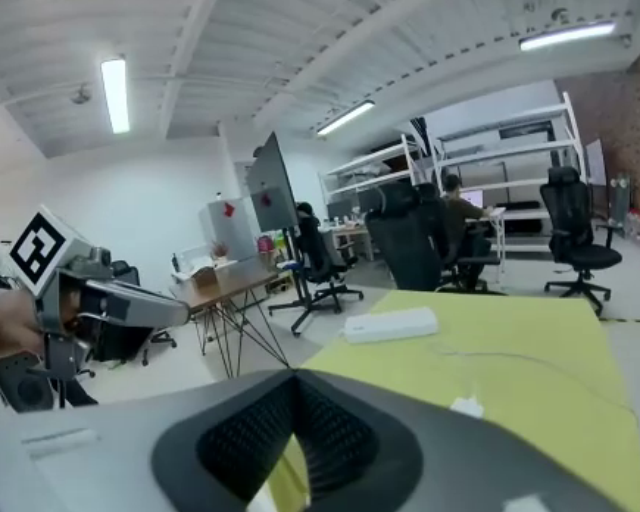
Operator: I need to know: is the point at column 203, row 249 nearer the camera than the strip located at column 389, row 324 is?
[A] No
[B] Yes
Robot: A
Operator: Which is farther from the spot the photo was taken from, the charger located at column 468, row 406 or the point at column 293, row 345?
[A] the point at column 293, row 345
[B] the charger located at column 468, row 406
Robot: A
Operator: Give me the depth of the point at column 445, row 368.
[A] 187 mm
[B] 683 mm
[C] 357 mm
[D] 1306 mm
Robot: C
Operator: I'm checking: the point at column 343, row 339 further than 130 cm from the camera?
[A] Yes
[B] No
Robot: B
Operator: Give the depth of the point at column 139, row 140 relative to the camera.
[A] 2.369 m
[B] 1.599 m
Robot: A
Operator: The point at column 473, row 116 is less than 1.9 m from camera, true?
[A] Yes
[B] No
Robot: B
